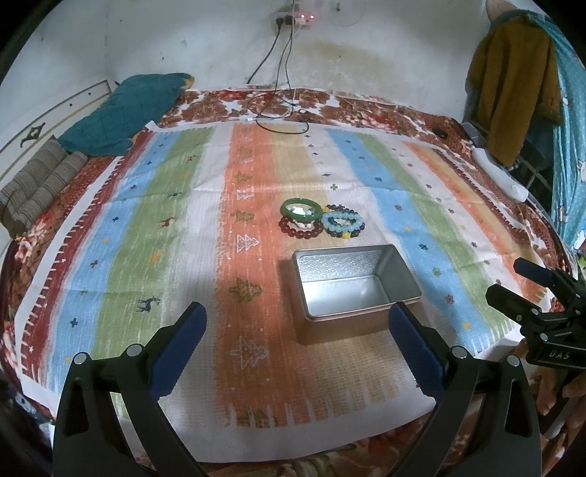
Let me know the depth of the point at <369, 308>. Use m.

It's about 0.22 m away.

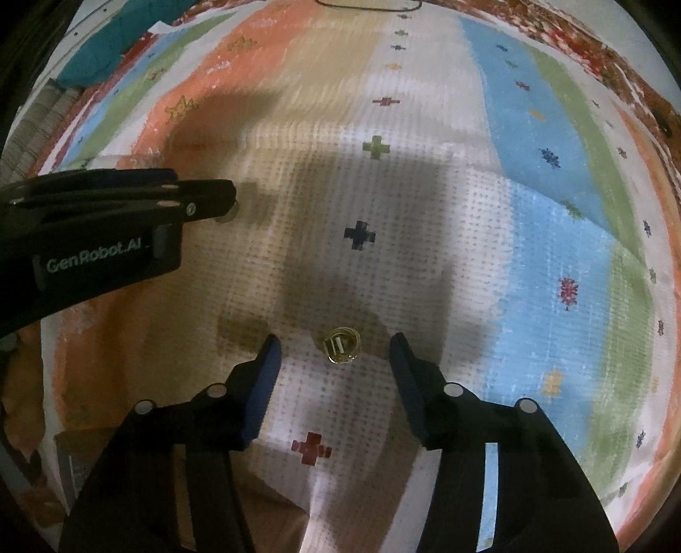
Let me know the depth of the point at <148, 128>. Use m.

It's about 0.18 m away.

